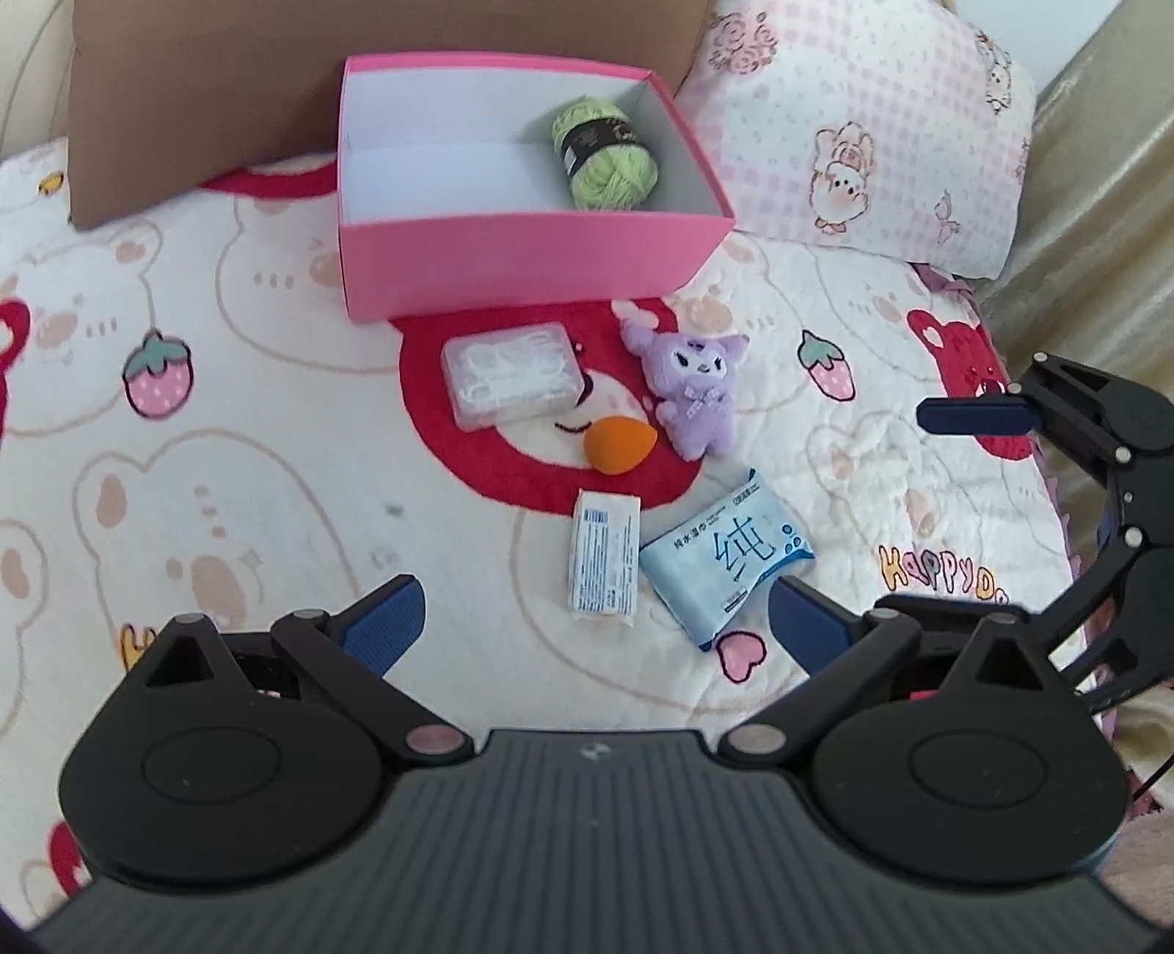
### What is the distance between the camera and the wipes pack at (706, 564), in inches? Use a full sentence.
The wipes pack at (706, 564) lies at roughly 14.4 in from the camera.

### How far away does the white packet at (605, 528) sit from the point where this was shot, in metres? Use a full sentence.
The camera is separated from the white packet at (605, 528) by 0.350 m.

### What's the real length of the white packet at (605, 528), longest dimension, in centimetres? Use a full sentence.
Judging from the image, the white packet at (605, 528) is about 8.1 cm long.

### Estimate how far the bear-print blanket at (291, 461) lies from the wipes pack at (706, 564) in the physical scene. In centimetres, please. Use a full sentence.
The 3D distance between the wipes pack at (706, 564) and the bear-print blanket at (291, 461) comes to 28.8 cm.

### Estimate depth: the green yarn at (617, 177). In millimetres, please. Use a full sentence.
Along the camera's viewing axis, the green yarn at (617, 177) is 426 mm out.

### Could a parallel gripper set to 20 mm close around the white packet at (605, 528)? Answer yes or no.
no

